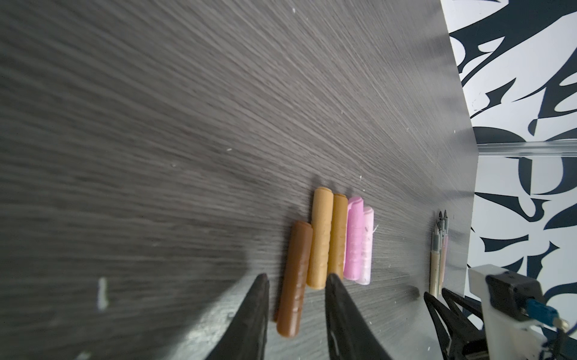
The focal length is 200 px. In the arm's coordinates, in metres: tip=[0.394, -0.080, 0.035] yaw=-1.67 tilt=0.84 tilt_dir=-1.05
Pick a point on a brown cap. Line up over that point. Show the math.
Brown cap: pixel (297, 249)
Spot straight below the gripper: (266, 270)
Error right in the picture: about 0.013 m
Error up in the picture: about 0.010 m
Picture right, in the arm's axes = (cos(yaw), sin(yaw)) = (cos(-1.67), sin(-1.67)) = (-0.099, -0.995)
Picture up, in the arm's axes = (-sin(yaw), cos(yaw)) = (0.995, -0.099)
Move = error right * picture right + error up * picture up = 0.013 * (-0.099, -0.995) + 0.010 * (0.995, -0.099) = (0.009, -0.014) m
New position = tip + move = (0.394, -0.080) + (0.009, -0.014) = (0.403, -0.094) m
Length of the move = sqrt(0.009^2 + (-0.014)^2) = 0.017 m
Lined up before moving (within 0.02 m)? 0.017 < 0.02, so yes
